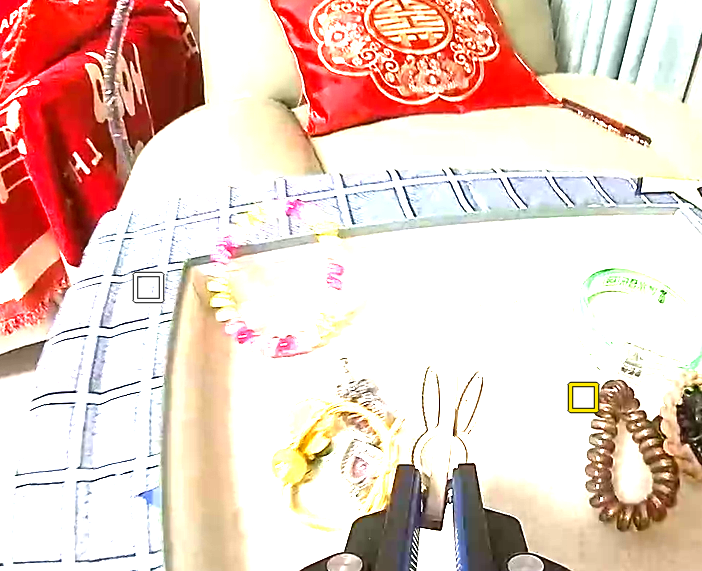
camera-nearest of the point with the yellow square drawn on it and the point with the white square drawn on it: the point with the yellow square drawn on it
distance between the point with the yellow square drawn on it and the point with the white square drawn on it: 241 mm
